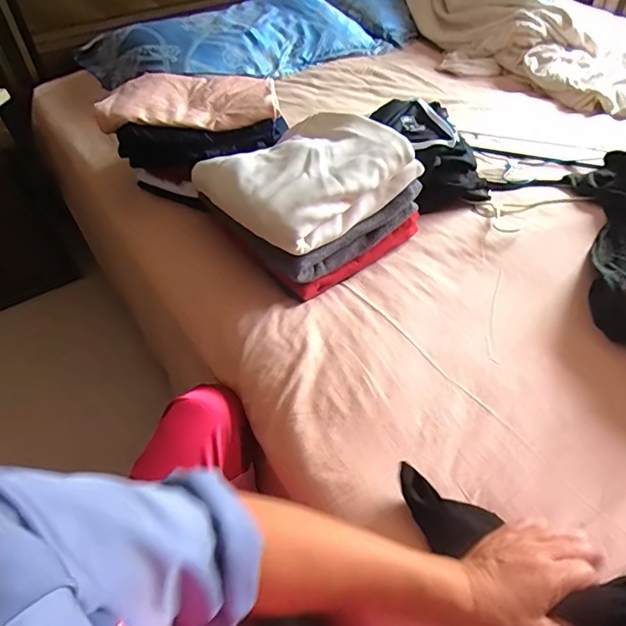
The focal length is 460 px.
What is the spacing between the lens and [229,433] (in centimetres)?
59.5

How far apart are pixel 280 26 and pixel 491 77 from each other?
60.1 centimetres

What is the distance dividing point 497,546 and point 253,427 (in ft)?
1.03

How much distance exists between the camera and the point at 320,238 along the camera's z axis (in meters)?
0.65

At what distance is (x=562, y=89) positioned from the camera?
1.19 meters

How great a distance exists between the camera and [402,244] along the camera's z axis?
2.577 ft

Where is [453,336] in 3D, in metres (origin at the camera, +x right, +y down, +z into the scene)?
(0.192, 0.032, 0.637)

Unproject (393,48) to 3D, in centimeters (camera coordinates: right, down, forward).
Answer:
(24.2, -79.3, 139.1)

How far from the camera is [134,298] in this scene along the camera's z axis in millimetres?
1327

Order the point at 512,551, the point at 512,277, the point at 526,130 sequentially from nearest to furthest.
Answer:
the point at 512,551 → the point at 512,277 → the point at 526,130

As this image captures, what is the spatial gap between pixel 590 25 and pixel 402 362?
1422 mm

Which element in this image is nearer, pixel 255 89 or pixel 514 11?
pixel 255 89

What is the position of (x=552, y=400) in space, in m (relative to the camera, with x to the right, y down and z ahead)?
(0.297, 0.108, 0.576)

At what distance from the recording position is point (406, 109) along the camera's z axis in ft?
2.98

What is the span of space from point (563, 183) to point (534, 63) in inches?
21.73

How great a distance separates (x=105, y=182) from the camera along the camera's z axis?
1.01m

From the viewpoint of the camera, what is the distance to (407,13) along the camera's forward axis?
4.762ft

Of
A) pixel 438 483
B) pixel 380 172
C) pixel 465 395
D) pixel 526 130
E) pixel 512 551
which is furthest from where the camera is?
pixel 526 130

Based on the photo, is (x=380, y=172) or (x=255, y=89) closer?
(x=380, y=172)

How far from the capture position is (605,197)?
836 mm

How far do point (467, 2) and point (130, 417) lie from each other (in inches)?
64.11

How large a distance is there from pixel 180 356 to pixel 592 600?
1188 millimetres

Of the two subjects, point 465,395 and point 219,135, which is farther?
point 219,135
